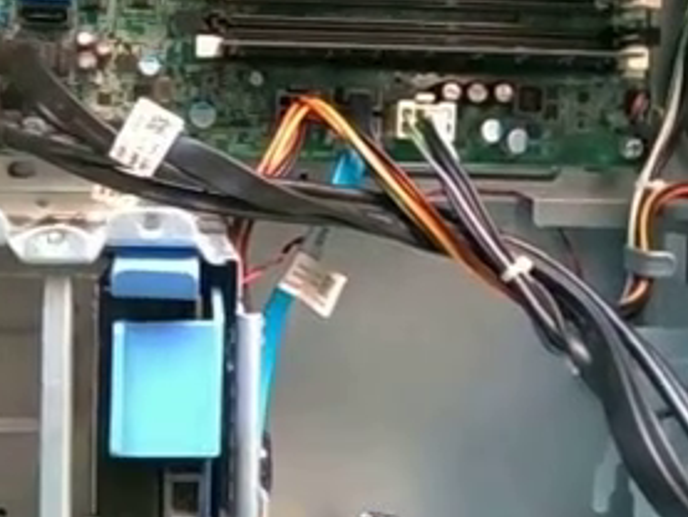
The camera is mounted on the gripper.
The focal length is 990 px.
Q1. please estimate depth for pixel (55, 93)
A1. 25.8 centimeters

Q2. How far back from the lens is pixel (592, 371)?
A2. 28.3 centimeters

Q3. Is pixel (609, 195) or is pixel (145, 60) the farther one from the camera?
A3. pixel (609, 195)

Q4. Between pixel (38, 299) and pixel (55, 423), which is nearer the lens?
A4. pixel (55, 423)

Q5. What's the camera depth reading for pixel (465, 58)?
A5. 32.8 centimeters

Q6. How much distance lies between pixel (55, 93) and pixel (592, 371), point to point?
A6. 16.7 centimeters

